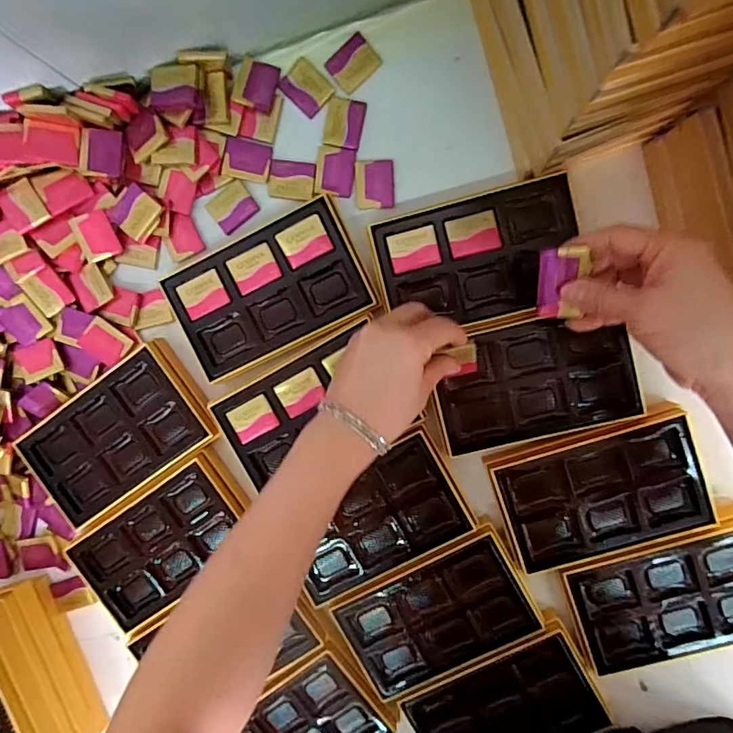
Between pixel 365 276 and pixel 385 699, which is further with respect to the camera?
pixel 385 699

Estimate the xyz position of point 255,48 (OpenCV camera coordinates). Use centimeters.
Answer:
(-9.5, -27.2, 42.3)

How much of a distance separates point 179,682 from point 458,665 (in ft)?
0.902

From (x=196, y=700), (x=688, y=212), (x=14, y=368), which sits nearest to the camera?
(x=196, y=700)

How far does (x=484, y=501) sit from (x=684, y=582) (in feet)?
0.579

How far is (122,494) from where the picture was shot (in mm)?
458

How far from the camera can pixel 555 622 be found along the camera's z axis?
0.442 m

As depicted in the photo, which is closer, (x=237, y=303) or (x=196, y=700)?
(x=196, y=700)

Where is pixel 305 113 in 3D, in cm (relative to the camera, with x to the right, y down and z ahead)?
(-5.3, -21.8, 42.7)

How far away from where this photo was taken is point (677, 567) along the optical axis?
0.420 meters

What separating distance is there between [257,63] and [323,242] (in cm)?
16.6

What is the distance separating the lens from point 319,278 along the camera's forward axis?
419mm

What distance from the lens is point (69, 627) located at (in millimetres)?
503

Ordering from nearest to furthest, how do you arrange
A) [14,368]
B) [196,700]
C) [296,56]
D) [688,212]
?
[196,700] → [688,212] → [296,56] → [14,368]

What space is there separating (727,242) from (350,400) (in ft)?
0.897

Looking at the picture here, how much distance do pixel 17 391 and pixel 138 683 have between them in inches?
12.70

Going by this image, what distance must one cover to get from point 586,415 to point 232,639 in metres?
0.310

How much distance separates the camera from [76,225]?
0.436m

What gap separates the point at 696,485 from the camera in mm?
410

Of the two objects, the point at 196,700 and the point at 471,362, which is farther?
the point at 471,362

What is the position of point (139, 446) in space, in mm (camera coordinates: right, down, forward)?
(-207, 73, 451)

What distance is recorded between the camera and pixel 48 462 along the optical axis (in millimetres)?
458

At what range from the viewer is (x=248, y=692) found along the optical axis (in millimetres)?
285
